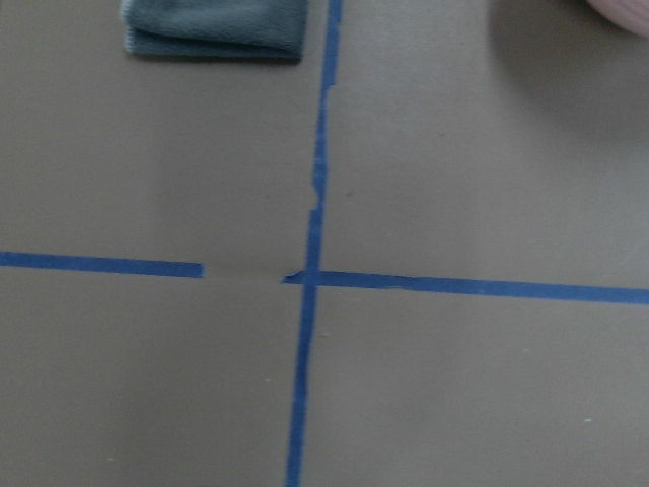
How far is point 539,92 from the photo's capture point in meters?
0.32

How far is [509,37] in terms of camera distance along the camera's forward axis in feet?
1.06

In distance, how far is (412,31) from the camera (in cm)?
32.4

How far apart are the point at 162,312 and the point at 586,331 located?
0.28 m

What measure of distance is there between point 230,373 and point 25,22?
0.931ft

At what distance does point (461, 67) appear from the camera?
1.055 ft

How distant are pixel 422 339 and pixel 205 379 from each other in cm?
14.5

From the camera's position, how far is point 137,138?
32.1 cm

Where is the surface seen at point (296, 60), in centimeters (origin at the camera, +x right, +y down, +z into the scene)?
(-2.0, -12.5, 32.3)

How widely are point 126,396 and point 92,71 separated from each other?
0.729 ft

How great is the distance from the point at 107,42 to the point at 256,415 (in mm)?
274

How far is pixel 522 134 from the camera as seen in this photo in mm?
318

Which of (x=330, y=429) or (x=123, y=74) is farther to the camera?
(x=123, y=74)

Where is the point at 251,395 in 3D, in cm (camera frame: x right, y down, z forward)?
(-4.8, 10.0, 30.6)

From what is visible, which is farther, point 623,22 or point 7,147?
point 7,147

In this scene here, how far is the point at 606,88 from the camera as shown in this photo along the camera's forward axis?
0.32m

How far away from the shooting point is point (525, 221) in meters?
0.31

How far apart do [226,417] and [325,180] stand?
0.17 metres

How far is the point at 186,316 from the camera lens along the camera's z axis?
12.25 inches

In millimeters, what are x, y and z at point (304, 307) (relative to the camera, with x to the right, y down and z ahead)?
(-14, 44, 310)
